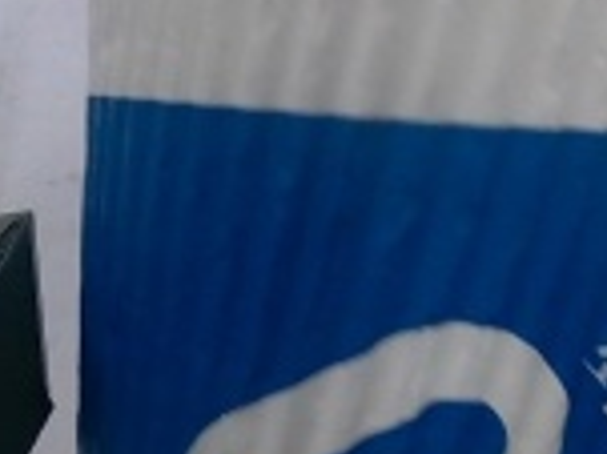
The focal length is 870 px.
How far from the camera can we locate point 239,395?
0.064 meters

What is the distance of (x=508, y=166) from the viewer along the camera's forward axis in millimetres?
60

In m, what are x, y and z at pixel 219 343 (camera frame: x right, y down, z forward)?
(-0.006, 0.009, 0.064)

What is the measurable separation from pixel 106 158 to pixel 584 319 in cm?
3.9

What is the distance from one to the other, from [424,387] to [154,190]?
2.7 centimetres

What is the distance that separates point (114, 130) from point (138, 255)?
10 millimetres

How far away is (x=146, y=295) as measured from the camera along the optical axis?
6.7cm

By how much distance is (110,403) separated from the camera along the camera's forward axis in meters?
0.072

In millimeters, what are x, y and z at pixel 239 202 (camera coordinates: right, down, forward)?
(-5, -2, 62)

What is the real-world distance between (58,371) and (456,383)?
0.139 metres

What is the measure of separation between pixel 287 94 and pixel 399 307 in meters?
0.017

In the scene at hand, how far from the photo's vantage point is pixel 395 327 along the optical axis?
0.201 ft

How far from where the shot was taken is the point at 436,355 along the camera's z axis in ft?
0.202

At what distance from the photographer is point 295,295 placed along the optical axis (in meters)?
0.062

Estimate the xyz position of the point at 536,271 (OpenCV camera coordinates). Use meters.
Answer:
(0.016, 0.003, 0.062)

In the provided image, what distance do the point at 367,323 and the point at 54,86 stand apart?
0.175 m

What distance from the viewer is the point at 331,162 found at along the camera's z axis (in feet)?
0.197

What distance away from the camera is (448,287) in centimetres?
6.1
